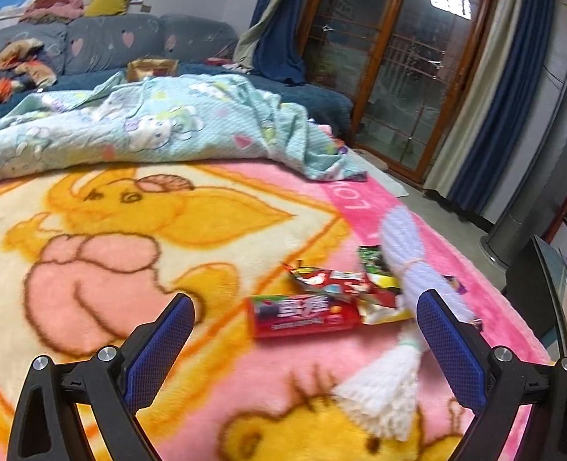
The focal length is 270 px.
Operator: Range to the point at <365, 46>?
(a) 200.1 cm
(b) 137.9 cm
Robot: a
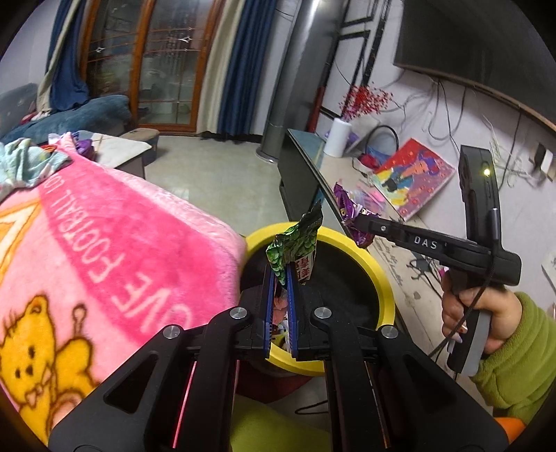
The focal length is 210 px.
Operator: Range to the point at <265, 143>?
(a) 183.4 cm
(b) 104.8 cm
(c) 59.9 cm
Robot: a
